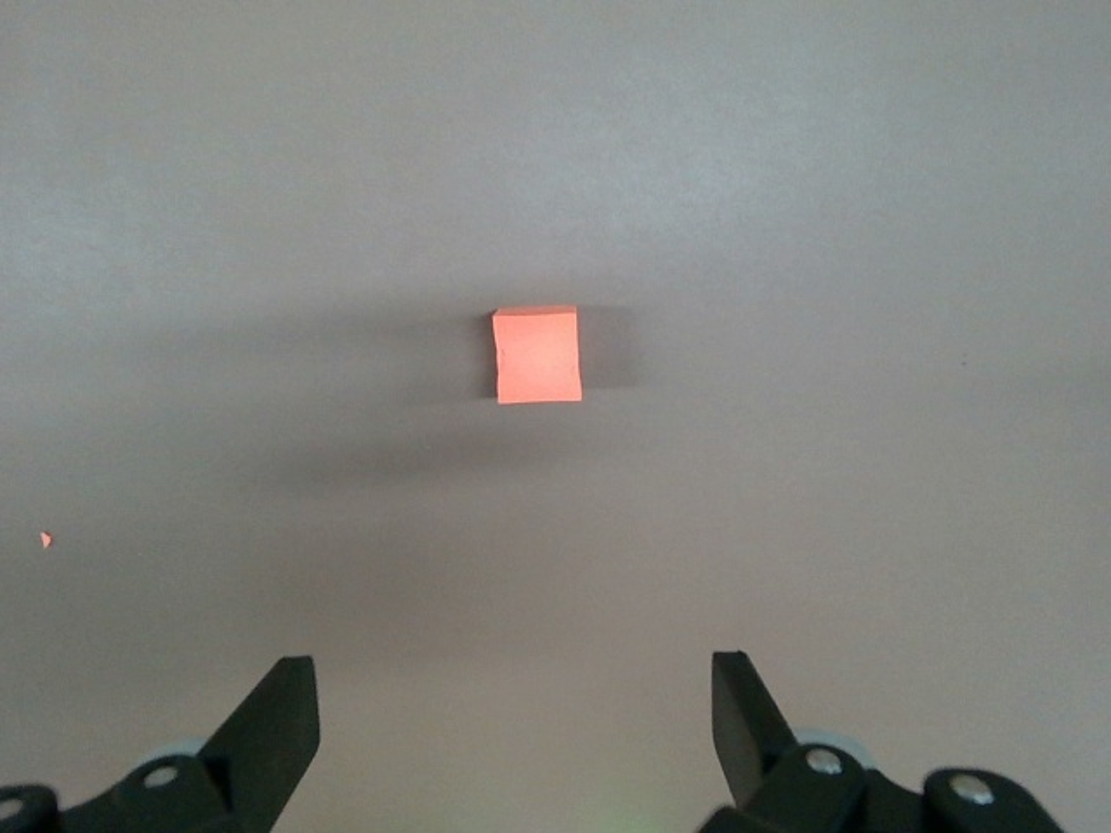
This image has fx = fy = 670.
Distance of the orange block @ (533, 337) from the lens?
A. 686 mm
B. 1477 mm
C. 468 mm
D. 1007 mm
C. 468 mm
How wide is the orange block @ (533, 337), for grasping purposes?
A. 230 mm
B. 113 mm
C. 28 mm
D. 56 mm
D. 56 mm
